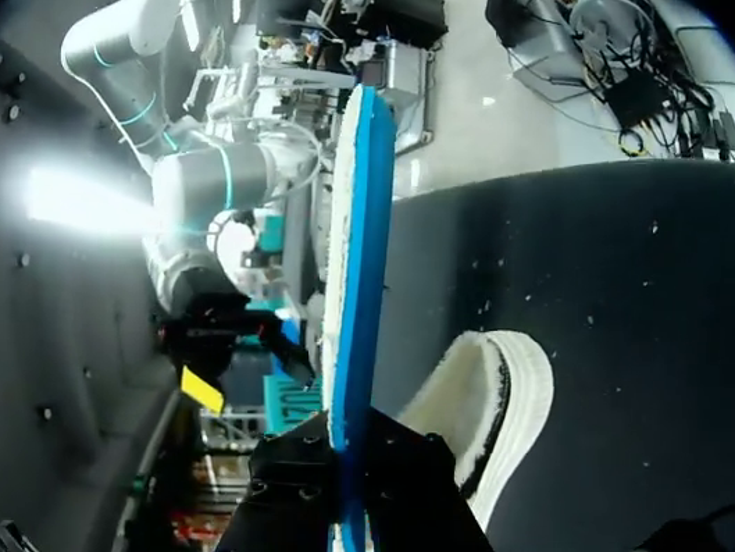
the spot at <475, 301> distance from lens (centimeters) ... 23.9
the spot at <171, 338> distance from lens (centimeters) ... 21.0
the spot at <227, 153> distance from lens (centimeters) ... 33.1
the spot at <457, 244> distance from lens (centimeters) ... 26.8
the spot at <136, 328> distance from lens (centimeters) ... 336.2
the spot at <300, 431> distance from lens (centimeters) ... 8.5
